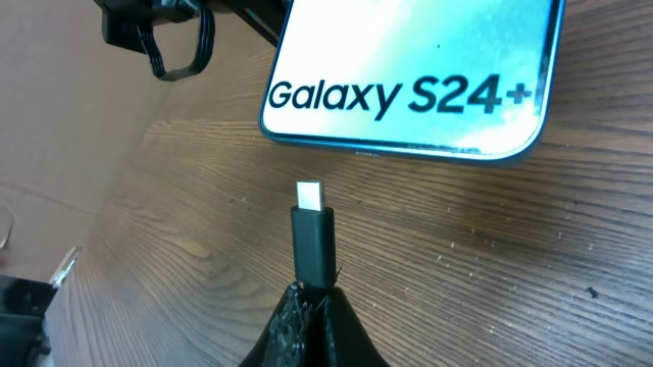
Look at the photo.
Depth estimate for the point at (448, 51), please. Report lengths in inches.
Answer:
Somewhere near 2.9 in.
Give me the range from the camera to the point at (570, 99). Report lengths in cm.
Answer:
Around 18.6 cm.
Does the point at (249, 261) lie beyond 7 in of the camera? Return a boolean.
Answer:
true
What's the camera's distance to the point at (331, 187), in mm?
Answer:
It's 275 mm away.
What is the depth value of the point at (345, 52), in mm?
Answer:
The depth is 89 mm.
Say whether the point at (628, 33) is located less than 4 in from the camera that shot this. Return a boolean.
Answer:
false
